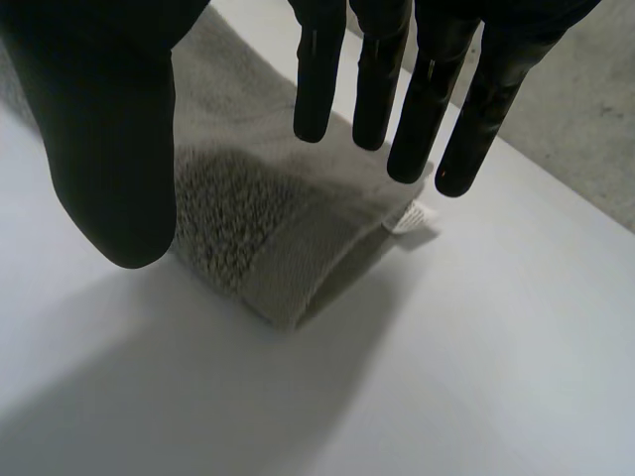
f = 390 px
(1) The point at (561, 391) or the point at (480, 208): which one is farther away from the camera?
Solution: The point at (480, 208)
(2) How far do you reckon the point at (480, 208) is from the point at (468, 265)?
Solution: 10.4 cm
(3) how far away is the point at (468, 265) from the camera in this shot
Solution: 37.2 cm
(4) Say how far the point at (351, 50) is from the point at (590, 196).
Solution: 42.4 cm
